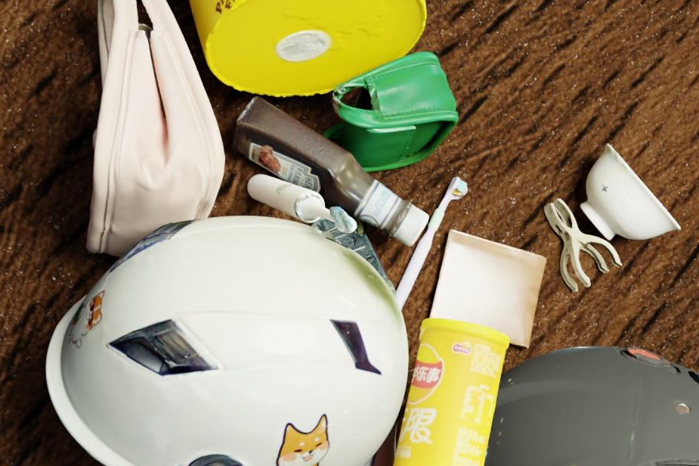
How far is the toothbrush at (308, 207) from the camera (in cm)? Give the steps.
Edges: (246, 184), (357, 223)
Real span across the line of sight ≈ 9.7 cm
Apparent span = √((357 - 246)² + (223 - 184)²) = 118 px
Focal length ≈ 690 px
Distance from the camera = focal length × real span / apparent span = 690 × 9.7 / 118 = 56.7 cm
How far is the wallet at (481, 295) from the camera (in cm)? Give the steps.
Edges: (438, 275), (537, 304)
Real span across the line of sight ≈ 10.7 cm
Apparent span = √((537 - 438)² + (304 - 275)²) = 103 px
Distance from the camera = focal length × real span / apparent span = 690 × 10.7 / 103 = 71.7 cm
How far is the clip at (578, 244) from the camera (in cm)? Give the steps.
Edges: (543, 209), (591, 285)
Real span across the line of sight ≈ 9.8 cm
Apparent span = √((591 - 543)² + (285 - 209)²) = 90 px
Distance from the camera = focal length × real span / apparent span = 690 × 9.8 / 90 = 75.1 cm
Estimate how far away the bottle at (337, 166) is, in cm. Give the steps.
Edges: (237, 118), (421, 232)
Real span across the line of sight ≈ 20.3 cm
Apparent span = √((421 - 237)² + (232 - 118)²) = 216 px
Distance from the camera = focal length × real span / apparent span = 690 × 20.3 / 216 = 64.8 cm
